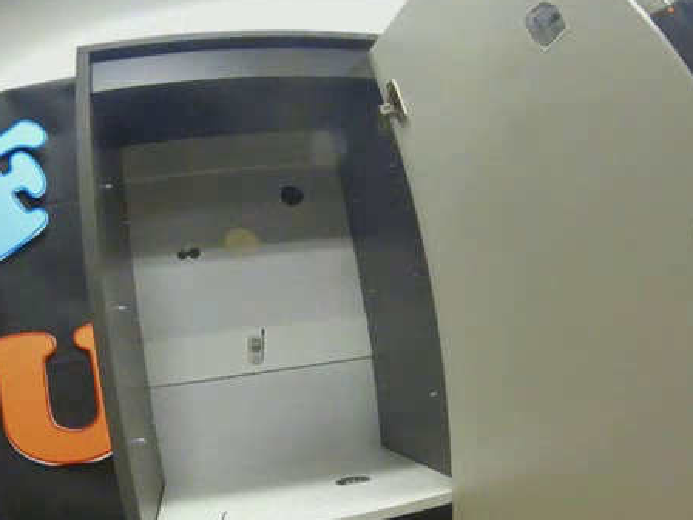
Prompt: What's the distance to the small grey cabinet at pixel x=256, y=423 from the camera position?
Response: Looking through the camera, the small grey cabinet at pixel x=256, y=423 is about 26.7 inches away.

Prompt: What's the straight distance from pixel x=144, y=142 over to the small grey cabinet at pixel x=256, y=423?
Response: Pixel x=144, y=142 and the small grey cabinet at pixel x=256, y=423 are 21.1 inches apart.

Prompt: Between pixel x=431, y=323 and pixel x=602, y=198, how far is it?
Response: A string stretched from pixel x=602, y=198 to pixel x=431, y=323 would measure 11.8 inches.

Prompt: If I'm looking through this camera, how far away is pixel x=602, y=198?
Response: The depth of pixel x=602, y=198 is 11.8 inches.

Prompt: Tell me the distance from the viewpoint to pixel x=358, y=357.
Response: Pixel x=358, y=357 sits 29.5 inches from the camera.

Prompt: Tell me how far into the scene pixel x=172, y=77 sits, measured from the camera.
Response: The depth of pixel x=172, y=77 is 20.2 inches.

